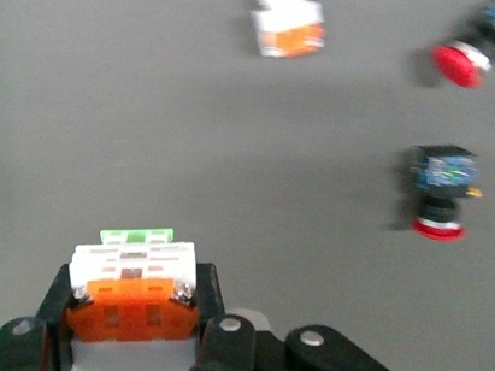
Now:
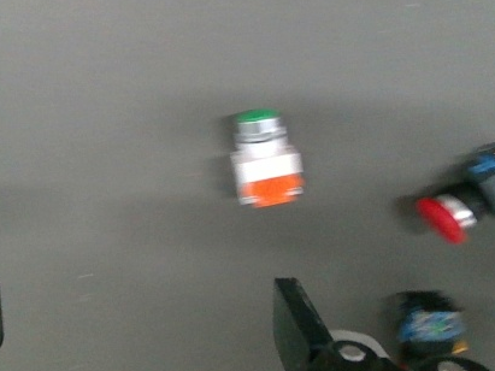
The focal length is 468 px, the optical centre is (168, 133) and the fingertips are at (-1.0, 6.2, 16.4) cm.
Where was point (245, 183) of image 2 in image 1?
[267, 32]
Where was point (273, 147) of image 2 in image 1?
out of view
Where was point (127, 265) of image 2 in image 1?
[158, 128]
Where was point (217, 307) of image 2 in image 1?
[243, 167]
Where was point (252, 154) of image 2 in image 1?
[272, 5]
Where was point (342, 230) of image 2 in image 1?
[361, 84]
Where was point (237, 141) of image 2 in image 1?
out of view
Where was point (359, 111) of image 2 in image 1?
out of view
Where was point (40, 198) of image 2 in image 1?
[78, 66]
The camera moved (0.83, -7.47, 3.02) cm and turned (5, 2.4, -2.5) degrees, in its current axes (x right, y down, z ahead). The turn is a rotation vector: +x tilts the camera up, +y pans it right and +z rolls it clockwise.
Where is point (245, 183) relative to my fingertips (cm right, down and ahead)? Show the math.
Match in image 1: (267, 32)
Lens distortion: small
With the camera's turn undone = (267, 32) rotated by (-5, -2.4, 2.5) degrees = (249, 79)
Disparity in y = 79 - 183 = -104 px
Pixels from centre = 79 - 133 = -54 px
Depth = (focal length * move down - pixels from centre * move ahead) / disparity = (468 * (-7.47) - (-54) * 3.02) / (-104) = (-3495.96 - (-163.08)) / (-104) = -3332.88 / (-104) = 32.0 cm
Right of the camera = (x - centre x) * depth / focal length = (245 - 168) * 32.0 / 468 = 5.3 cm
Down from the camera = (y - centre y) * depth / focal length = (183 - 133) * 32.0 / 468 = 3.4 cm
From the fingertips = (right, down, depth) - fingertips = (5.3, 3.4, 32.0) - (-1.0, 6.2, 16.4) = (6.3, -2.8, 15.6) cm
Would the fingertips close on that exact spot? no
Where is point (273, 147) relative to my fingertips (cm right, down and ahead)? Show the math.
Match in image 1: out of view, so can't triangulate
Estimated depth ≈ 31.4 cm
Right of the camera = (x - centre x) * depth / focal length = (273 - 168) * 31.4 / 468 = 7.0 cm
Down from the camera = (y - centre y) * depth / focal length = (147 - 133) * 31.4 / 468 = 0.9 cm
From the fingertips = (right, down, depth) - fingertips = (7.0, 0.9, 31.4) - (-1.0, 6.2, 16.4) = (8.0, -5.3, 15.0) cm
Would the fingertips close on that exact spot? no
